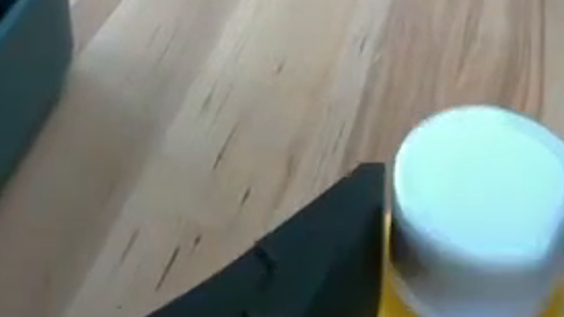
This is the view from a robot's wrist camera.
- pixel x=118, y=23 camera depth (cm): 26.6
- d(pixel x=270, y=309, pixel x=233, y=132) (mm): 164
